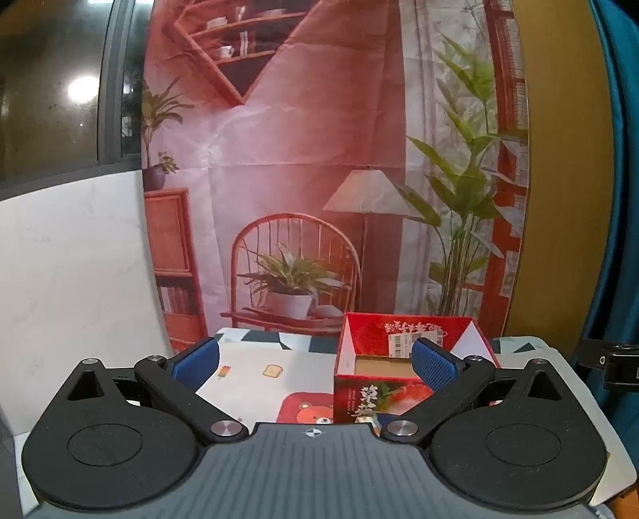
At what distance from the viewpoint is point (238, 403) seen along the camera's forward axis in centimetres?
56.2

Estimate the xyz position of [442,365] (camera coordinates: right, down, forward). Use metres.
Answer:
(0.050, 0.037, 0.105)

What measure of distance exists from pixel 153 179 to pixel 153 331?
0.679 m

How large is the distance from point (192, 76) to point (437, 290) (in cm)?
102.4

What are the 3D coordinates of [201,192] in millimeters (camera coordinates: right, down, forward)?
(-354, -240, 868)

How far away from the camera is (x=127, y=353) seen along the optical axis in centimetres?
110.8

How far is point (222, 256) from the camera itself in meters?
0.930

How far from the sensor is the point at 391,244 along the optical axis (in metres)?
0.832

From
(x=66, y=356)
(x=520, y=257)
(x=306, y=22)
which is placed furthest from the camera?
(x=66, y=356)

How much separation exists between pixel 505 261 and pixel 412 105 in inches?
21.01

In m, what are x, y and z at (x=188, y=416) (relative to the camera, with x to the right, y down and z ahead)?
(-0.031, 0.037, 0.063)

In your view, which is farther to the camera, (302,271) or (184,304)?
(184,304)

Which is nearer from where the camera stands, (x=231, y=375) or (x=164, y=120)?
(x=231, y=375)

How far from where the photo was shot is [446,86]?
2.140 feet

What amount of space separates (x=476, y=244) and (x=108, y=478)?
91.4 centimetres

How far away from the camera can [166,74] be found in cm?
75.0

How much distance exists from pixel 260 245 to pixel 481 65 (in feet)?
2.843

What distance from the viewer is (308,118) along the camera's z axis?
2.460 ft

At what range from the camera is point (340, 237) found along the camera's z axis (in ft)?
2.787

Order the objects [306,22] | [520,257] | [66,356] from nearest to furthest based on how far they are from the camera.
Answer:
[306,22], [520,257], [66,356]

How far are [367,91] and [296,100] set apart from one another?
198 millimetres

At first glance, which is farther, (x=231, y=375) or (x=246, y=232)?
(x=246, y=232)

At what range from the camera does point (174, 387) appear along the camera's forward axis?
76mm
